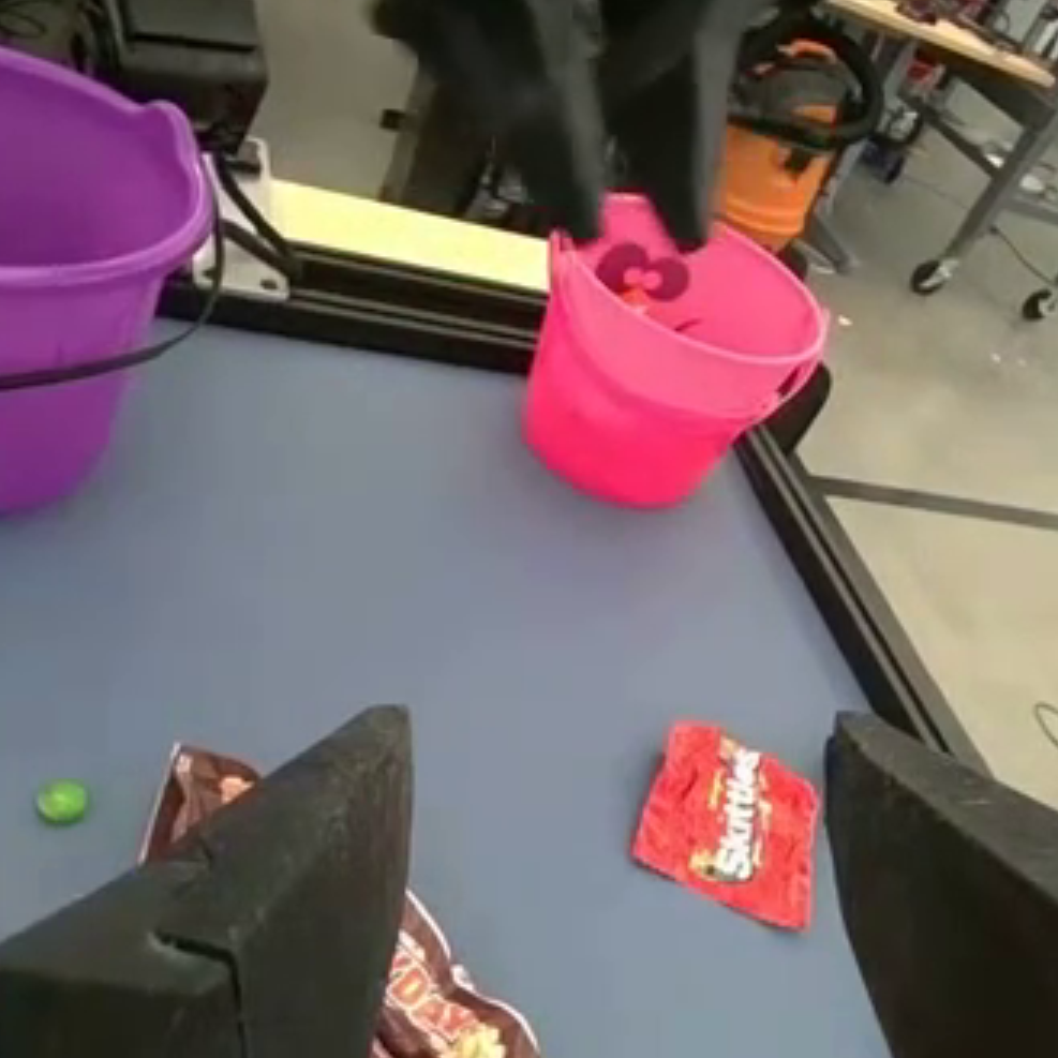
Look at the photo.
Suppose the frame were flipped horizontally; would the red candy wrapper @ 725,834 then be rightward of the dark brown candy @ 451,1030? no
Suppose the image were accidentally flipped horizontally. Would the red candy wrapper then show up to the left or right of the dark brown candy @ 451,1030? left
